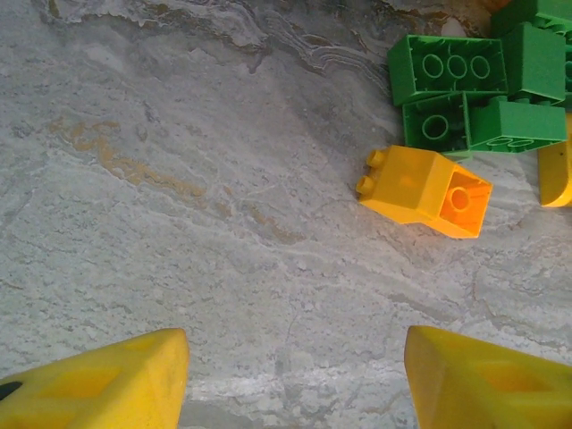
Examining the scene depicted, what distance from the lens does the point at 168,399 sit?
0.263 feet

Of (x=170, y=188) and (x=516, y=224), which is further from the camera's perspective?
(x=516, y=224)

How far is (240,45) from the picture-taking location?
7.03 inches

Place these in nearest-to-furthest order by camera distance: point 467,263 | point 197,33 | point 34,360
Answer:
point 34,360 → point 197,33 → point 467,263

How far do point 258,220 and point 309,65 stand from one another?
0.290 ft

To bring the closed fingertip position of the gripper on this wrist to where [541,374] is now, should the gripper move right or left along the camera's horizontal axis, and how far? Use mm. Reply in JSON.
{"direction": "right", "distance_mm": 45}

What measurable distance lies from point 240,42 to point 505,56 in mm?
150

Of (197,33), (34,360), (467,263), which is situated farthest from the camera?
(467,263)

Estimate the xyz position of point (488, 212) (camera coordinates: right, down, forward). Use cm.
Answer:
(12.3, -0.2, 21.5)

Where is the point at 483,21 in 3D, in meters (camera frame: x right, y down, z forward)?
(0.125, -0.126, 0.226)

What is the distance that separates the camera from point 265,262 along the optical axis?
0.571 feet

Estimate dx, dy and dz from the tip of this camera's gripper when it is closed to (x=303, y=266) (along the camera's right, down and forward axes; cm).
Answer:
(0.5, -0.9, 8.6)

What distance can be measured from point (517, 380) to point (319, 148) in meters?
0.139

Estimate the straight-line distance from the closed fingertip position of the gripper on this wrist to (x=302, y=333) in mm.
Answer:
87

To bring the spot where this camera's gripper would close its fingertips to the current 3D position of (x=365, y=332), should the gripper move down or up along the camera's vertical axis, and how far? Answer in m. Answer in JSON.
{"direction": "down", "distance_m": 0.027}

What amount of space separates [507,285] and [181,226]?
0.643 feet

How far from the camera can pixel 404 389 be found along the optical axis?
0.624 feet

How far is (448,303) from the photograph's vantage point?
0.664 feet

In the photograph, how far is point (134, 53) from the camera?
16.4 centimetres

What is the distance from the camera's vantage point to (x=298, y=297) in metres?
0.177

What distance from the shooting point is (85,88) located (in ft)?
0.514

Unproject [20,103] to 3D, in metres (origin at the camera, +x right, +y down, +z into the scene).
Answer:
(-0.116, -0.048, 0.149)

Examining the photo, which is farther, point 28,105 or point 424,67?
point 424,67

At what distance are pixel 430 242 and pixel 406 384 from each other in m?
0.080

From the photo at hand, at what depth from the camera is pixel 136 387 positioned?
0.065 meters

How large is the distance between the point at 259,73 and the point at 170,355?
0.145m
